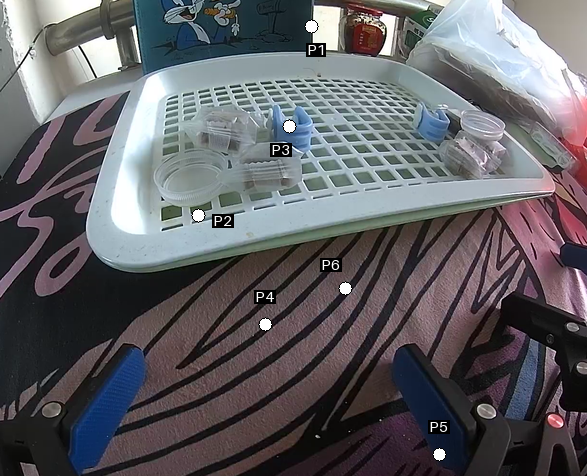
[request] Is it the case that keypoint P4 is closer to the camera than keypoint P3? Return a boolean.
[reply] true
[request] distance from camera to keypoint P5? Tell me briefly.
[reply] Looks like 60 mm.
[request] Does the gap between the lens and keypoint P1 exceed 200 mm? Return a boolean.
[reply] true
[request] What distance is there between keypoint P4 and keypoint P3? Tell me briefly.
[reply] The distance is about 115 mm.
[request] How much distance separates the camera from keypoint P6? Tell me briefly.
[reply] I'd say 133 mm.
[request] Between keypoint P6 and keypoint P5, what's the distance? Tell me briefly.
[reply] Somewhere around 85 mm.
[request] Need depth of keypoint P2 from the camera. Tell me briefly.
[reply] About 143 mm.
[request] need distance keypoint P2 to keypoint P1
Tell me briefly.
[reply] Estimated: 388 mm.
